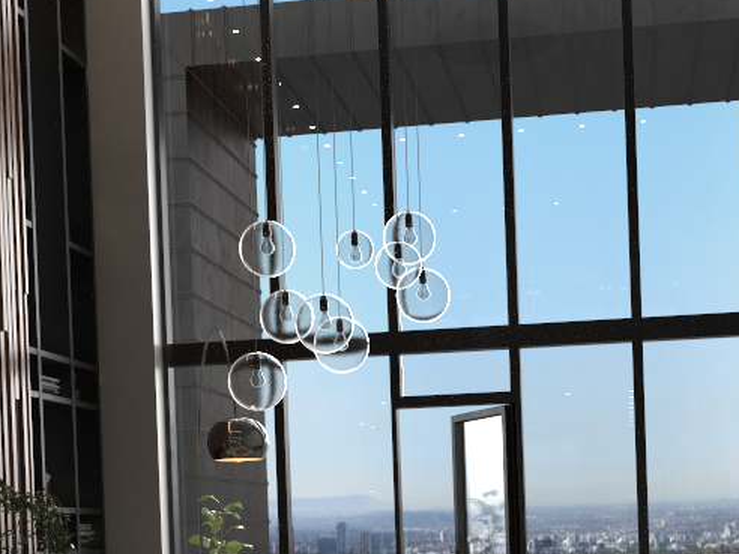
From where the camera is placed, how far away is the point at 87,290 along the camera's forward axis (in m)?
9.75

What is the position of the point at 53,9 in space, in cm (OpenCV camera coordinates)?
(-214, -177, 967)

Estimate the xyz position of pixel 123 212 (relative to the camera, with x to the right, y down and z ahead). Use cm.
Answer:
(-175, -43, 984)

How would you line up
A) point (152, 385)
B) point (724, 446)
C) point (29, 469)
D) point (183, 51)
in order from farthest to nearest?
1. point (183, 51)
2. point (152, 385)
3. point (724, 446)
4. point (29, 469)

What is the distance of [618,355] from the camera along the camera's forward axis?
924cm

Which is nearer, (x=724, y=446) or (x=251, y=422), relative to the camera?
(x=251, y=422)

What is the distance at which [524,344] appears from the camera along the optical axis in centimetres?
927

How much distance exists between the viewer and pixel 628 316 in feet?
30.4

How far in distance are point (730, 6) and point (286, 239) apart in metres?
5.01

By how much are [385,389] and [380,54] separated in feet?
7.74

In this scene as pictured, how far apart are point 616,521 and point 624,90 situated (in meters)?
2.98

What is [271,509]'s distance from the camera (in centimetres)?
951

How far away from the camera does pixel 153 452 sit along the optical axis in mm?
9488

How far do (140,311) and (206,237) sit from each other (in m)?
0.75

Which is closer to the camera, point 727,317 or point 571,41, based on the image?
point 727,317

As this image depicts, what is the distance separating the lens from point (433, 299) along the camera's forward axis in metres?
5.85

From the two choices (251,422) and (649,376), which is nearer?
(251,422)

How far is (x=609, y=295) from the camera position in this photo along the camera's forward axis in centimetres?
933

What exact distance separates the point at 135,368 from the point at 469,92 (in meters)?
3.09

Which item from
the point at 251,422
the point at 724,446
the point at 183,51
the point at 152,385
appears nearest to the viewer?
the point at 251,422

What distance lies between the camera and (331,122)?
995 centimetres

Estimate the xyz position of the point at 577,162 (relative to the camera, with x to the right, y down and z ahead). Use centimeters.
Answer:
(147, -79, 954)

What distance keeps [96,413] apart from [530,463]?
10.3 feet
